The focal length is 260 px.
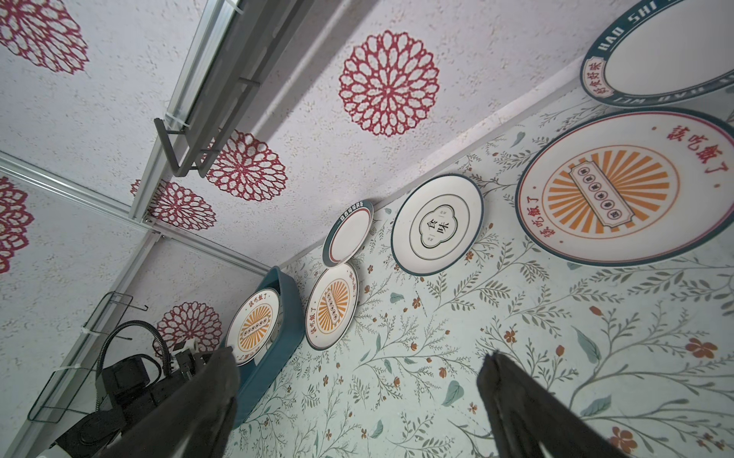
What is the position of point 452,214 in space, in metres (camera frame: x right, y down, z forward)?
(0.147, -0.013, 0.427)

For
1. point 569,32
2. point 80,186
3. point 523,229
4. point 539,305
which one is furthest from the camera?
point 80,186

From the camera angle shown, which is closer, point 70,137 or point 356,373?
point 356,373

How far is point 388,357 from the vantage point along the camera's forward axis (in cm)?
40.6

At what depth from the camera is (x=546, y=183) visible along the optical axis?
0.337m

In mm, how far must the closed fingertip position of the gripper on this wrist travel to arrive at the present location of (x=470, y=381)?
277

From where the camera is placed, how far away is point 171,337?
71.0 centimetres

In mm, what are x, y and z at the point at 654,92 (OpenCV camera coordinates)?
(337, -142, 297)

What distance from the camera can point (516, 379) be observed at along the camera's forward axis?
0.258 feet

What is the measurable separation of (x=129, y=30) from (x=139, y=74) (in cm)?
6.8

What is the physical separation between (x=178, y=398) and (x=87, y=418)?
1.985 ft

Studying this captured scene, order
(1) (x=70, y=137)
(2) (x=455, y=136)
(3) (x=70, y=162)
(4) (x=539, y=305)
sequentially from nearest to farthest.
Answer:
(4) (x=539, y=305)
(2) (x=455, y=136)
(1) (x=70, y=137)
(3) (x=70, y=162)

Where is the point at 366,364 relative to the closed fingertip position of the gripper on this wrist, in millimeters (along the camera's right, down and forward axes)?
(3, 173, 338)

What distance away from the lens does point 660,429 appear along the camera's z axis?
7.75 inches

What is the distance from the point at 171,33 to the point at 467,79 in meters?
0.471

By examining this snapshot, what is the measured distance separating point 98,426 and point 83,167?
21.23 inches

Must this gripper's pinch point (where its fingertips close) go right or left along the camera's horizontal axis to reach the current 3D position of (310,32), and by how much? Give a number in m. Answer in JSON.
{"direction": "left", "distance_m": 0.081}

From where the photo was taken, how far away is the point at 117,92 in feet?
1.532

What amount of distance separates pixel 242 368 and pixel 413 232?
0.650 metres

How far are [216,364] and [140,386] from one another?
2.026 feet

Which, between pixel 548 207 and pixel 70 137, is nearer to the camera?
pixel 548 207

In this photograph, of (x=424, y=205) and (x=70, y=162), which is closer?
(x=424, y=205)

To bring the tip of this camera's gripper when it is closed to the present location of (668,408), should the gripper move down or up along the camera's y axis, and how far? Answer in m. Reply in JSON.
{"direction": "down", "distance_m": 0.085}

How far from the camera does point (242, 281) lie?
90.5 cm

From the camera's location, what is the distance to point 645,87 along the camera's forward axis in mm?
305

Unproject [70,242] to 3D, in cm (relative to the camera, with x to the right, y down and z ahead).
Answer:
(-73.4, 4.6, 63.8)

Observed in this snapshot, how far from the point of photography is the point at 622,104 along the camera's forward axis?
1.006 ft
